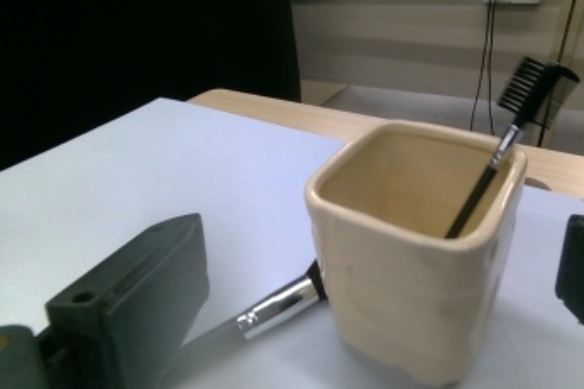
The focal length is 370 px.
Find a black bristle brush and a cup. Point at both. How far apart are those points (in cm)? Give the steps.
Black bristle brush: pixel (542, 83), depth ~ 15.5 cm
Cup: pixel (412, 281), depth ~ 14.2 cm
Difference in the image plane ~ 9.9 cm
Depth difference = 15.5 - 14.2 = 1.3 cm
Straight-line distance = sqrt(difference in the image plane**2 + depth difference**2) = sqrt(9.9**2 + 1.3**2) = 10.0 cm
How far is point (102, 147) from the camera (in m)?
0.47
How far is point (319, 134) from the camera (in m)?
0.47
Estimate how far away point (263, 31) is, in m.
1.20
